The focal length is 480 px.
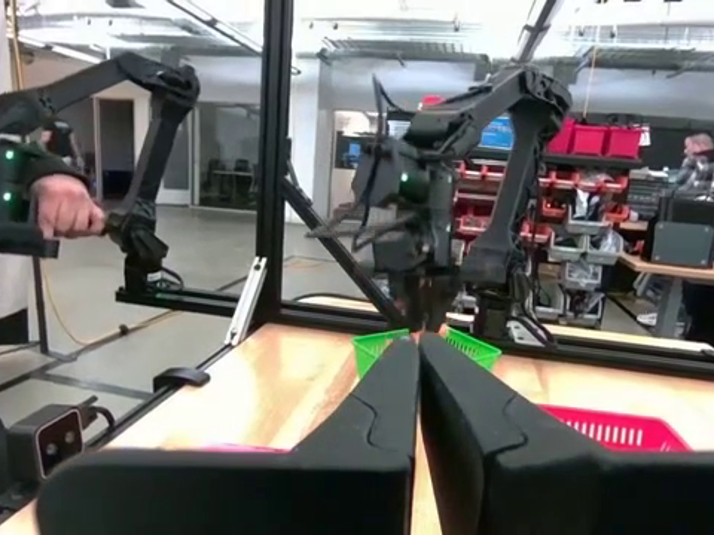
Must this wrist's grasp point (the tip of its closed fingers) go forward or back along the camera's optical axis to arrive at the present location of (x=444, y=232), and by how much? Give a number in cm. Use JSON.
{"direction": "forward", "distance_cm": 43.7}

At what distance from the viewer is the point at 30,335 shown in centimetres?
236.4

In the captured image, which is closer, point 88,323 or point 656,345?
point 656,345

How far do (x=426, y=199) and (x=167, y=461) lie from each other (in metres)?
0.518

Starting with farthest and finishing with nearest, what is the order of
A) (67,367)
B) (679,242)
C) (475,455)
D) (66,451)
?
(67,367), (679,242), (66,451), (475,455)

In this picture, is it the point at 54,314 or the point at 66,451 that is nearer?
the point at 66,451

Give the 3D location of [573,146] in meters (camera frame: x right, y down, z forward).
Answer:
(0.881, -0.493, 1.945)

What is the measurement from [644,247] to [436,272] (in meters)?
1.892

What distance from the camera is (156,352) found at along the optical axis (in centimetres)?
245.6

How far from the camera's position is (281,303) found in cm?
80.2

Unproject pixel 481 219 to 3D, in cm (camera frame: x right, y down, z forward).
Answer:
(57.7, -22.4, 223.6)

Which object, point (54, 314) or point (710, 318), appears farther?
point (54, 314)

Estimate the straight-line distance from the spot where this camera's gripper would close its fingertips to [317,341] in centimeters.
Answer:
62.4

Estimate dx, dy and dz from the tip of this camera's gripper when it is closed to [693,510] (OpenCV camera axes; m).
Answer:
(0.012, -0.001, -0.075)

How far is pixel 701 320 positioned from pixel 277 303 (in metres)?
2.118

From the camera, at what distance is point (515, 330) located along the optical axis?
732 millimetres

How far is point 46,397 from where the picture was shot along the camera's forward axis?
1.968 metres

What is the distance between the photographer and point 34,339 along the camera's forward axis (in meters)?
2.392

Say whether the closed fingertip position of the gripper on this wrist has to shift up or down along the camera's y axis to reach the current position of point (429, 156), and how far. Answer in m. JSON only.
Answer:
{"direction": "up", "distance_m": 0.141}

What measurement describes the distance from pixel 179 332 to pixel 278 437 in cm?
246.5

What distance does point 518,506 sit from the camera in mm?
51

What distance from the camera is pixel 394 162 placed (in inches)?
19.59

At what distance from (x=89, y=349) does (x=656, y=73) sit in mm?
4397

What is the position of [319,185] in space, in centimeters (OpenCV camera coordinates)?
(-34.1, -74.6, 438.3)

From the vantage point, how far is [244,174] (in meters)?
4.322

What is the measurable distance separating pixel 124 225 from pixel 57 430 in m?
0.474

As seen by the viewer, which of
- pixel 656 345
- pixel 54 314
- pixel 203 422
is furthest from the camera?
pixel 54 314
